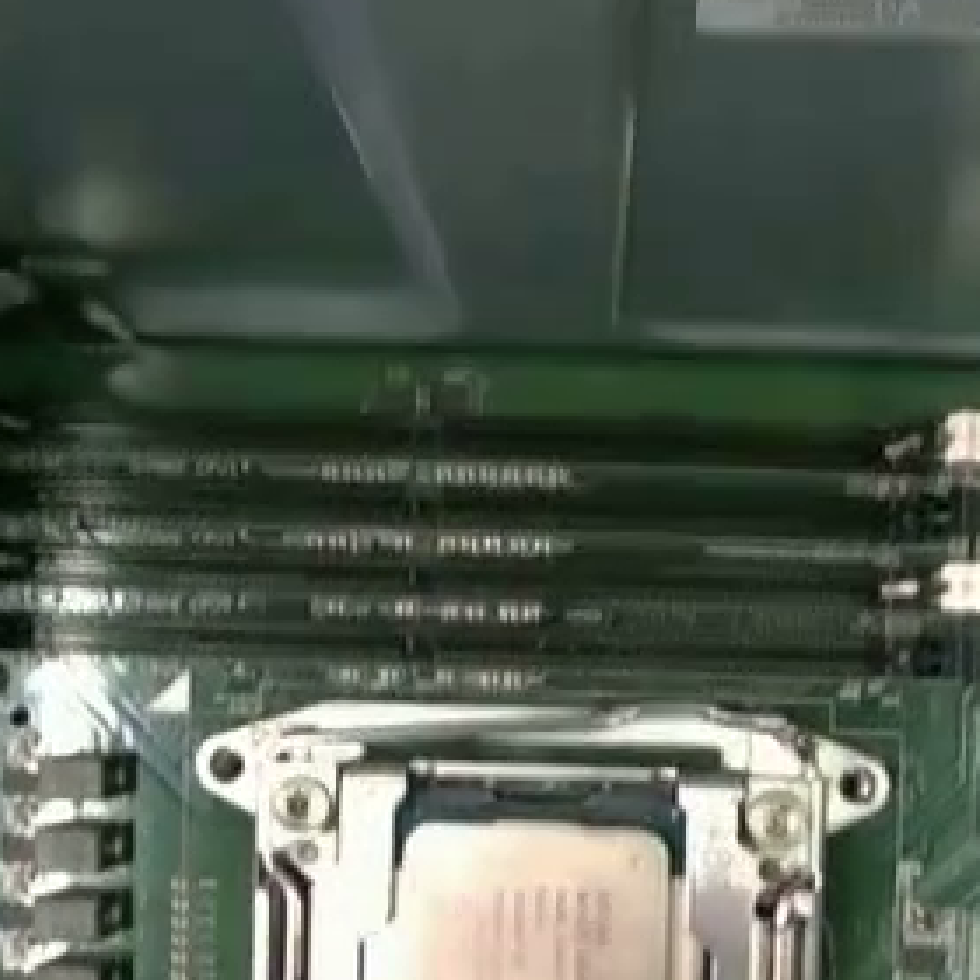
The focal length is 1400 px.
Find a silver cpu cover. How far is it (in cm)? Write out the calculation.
Pixel: (540, 915)
Opposite edges: (258, 950), (818, 966)
Apparent span = sqrt((818 - 258)^2 + (966 - 950)^2) = 560 px
Actual span ≈ 8.2 cm
Depth = focal length * actual span / apparent span = 1400 * 8.2 / 560 = 20.5 cm
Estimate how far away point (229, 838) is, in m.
0.208
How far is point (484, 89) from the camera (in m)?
0.122
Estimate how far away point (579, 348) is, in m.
0.206
